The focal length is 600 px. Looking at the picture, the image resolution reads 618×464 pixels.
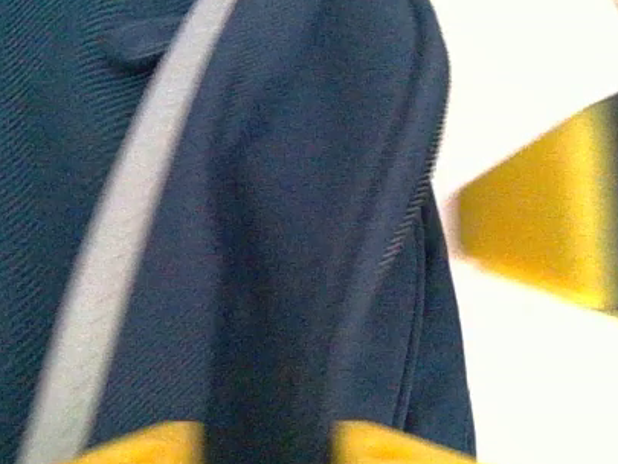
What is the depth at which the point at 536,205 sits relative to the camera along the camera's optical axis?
0.111 meters

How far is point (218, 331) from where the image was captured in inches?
4.52

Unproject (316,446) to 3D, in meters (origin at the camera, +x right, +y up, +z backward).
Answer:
(0.001, -0.033, -0.093)

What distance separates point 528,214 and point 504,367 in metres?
0.253

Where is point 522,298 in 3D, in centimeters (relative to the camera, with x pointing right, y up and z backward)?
(12.5, -3.9, -36.4)

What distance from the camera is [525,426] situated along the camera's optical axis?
34.0cm

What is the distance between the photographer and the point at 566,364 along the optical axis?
1.211ft

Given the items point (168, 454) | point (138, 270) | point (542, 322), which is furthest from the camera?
point (542, 322)

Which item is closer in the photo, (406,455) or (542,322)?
(406,455)

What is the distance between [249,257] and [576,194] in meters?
0.058

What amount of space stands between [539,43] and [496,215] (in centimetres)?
38.0

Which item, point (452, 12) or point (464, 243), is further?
point (452, 12)

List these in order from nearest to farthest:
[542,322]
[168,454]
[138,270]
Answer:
1. [168,454]
2. [138,270]
3. [542,322]

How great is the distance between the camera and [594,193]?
103mm

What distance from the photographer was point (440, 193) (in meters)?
0.357

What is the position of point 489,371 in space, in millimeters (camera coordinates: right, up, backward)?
(97, -76, -336)

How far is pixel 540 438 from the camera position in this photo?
34.3 cm

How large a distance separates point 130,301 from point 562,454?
0.315 m

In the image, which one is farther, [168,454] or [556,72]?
[556,72]

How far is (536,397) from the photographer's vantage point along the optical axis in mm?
350

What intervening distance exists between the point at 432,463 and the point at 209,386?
0.050 metres

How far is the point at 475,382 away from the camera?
32.9 cm
